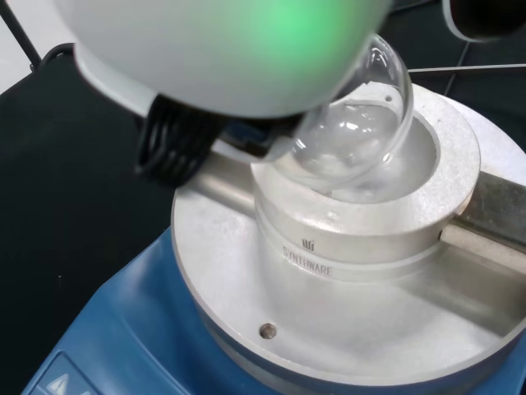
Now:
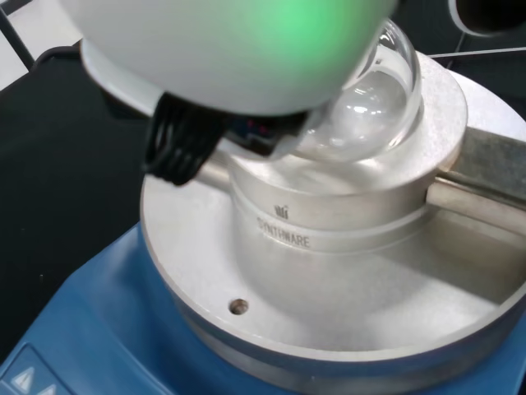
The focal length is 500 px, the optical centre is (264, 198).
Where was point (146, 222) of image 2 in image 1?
[178, 244]
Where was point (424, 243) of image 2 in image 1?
[436, 275]
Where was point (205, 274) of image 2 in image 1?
[235, 298]
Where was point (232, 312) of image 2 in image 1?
[262, 336]
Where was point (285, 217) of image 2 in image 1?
[311, 249]
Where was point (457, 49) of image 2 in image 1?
[459, 63]
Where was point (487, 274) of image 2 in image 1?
[493, 307]
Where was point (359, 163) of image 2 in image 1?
[382, 205]
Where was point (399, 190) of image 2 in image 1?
[418, 232]
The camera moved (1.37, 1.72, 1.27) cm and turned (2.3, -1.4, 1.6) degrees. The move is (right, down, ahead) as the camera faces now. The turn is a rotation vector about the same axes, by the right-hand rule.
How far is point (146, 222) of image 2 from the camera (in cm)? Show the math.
Same point in image 1: (178, 244)
Lens distortion: small
With the camera's turn undone = (178, 244) rotated by (-2.3, 1.4, -1.6) degrees = (192, 266)
Parallax in x = 192 − 146 = 46 px
Pixels from centre = 192 − 264 = -72 px
Depth = (focal length × move right − pixels from centre × move ahead) / parallax = (500 × 1.37 − (-72) × 1.27) / 46 = (685 − (-91.44)) / 46 = 776.44 / 46 = 16.9 cm
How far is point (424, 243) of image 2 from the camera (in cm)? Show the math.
Same point in image 1: (436, 275)
Lens distortion: small
With the camera's turn undone = (436, 275) rotated by (-2.3, 1.4, -1.6) degrees = (453, 291)
Parallax in y = 291 − 243 = 48 px
Pixels from centre = 291 − 198 = 93 px
Depth = (focal length × move down − pixels from centre × move ahead) / parallax = (500 × 1.72 − 93 × 1.27) / 48 = (860 − 118.11) / 48 = 741.89 / 48 = 15.5 cm
